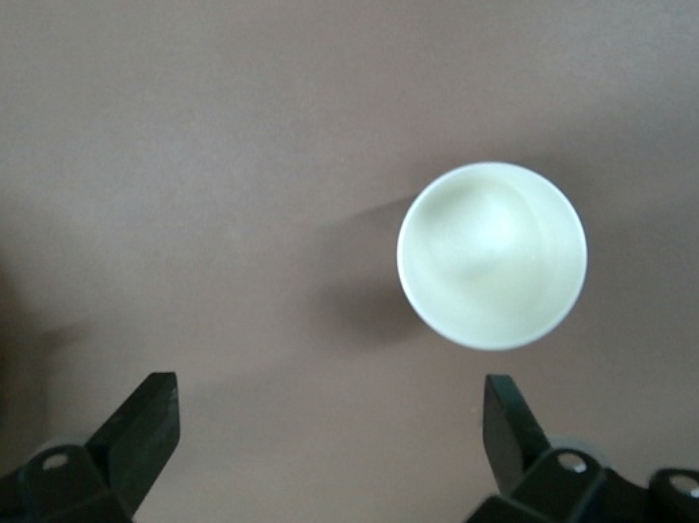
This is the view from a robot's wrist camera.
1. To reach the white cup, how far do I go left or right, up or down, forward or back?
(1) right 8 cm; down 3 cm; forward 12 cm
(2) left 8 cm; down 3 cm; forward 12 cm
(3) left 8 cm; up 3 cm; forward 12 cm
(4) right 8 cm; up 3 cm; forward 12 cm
4
